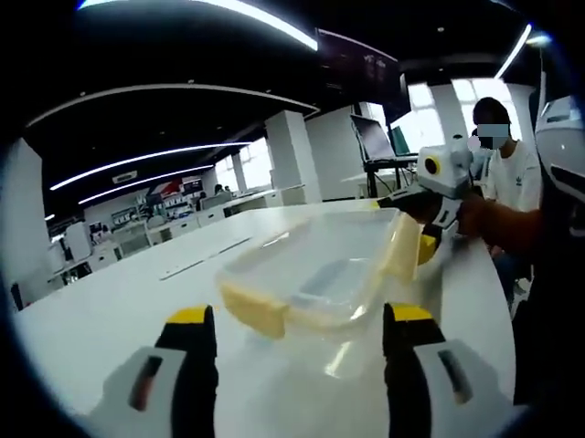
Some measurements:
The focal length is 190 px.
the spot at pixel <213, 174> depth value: 578.7 cm
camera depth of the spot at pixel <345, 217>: 27.3 cm
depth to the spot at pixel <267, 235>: 55.5 cm
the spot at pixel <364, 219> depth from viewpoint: 26.0 cm
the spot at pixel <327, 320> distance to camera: 8.3 cm
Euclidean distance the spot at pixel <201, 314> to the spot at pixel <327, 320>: 6.5 cm
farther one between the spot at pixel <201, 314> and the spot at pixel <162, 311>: The spot at pixel <162, 311>
